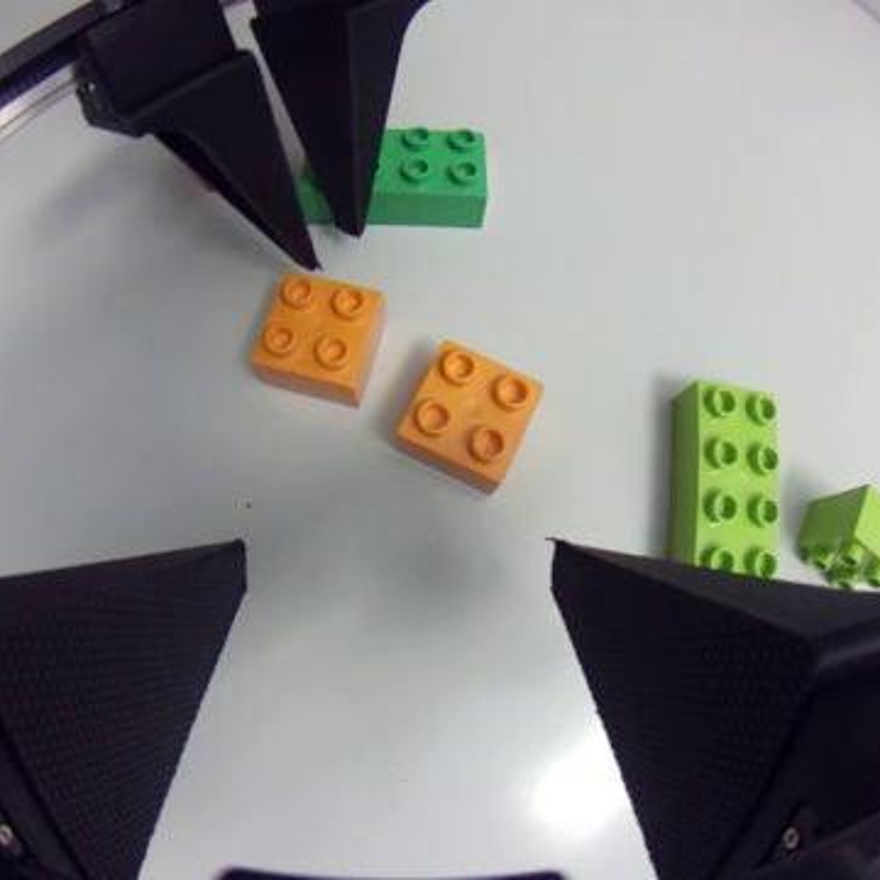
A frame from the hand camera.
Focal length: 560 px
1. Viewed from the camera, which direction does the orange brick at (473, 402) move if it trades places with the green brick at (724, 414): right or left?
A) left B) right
B
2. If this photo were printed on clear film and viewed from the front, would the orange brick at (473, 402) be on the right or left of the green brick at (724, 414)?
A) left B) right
A
